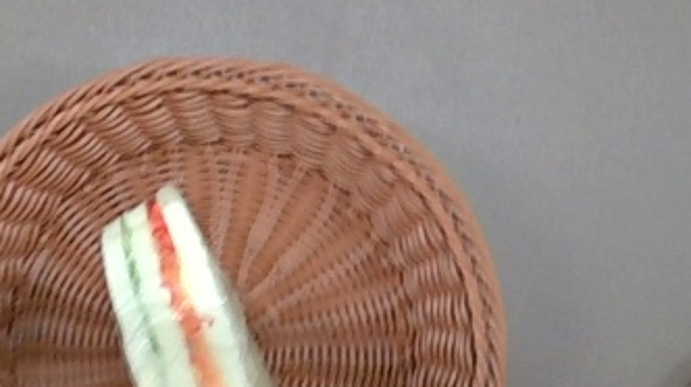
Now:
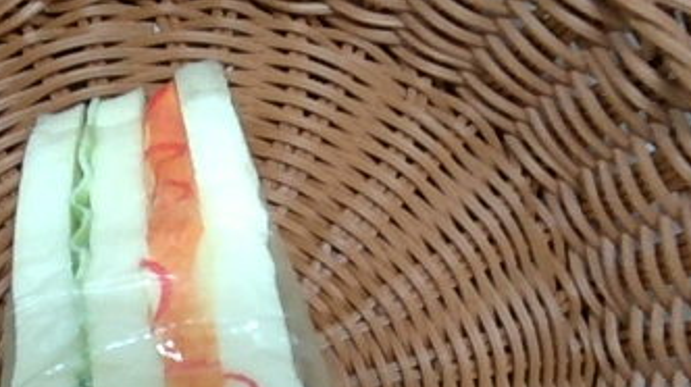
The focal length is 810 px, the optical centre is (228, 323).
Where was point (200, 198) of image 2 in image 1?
[177, 251]
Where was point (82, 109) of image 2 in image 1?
[120, 219]
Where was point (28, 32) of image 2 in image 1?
[85, 186]
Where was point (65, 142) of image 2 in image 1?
[117, 238]
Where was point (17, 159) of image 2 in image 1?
[96, 246]
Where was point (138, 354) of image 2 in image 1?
[166, 320]
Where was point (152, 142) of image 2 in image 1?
[154, 229]
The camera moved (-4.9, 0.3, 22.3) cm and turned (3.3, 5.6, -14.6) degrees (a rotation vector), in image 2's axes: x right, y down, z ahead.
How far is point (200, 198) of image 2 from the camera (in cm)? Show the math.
In image 1: (177, 251)
Lens distortion: small
Corrected for the turn = (177, 251) rotated by (-3.3, -5.6, 14.6) degrees = (112, 276)
Disparity in x = 112 - 200 = -88 px
Pixels from centre = 112 - 228 = -116 px
Depth = (focal length * move right - pixels from centre * move ahead) / disparity = (810 * (-4.9) - (-116) * 22.3) / (-88) = (-3969 - (-2586.8)) / (-88) = -1382.2 / (-88) = 15.7 cm
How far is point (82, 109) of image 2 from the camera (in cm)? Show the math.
In image 1: (120, 219)
Lens distortion: small
Corrected for the turn = (120, 219) rotated by (-3.3, -5.6, 14.6) degrees = (64, 230)
Disparity in y = 230 - 109 = 121 px
Pixels from centre = 230 - 323 = -93 px
Depth = (focal length * move down - pixels from centre * move ahead) / disparity = (810 * 0.3 - (-93) * 22.3) / 121 = (243 - (-2073.9)) / 121 = 2316.9 / 121 = 19.1 cm
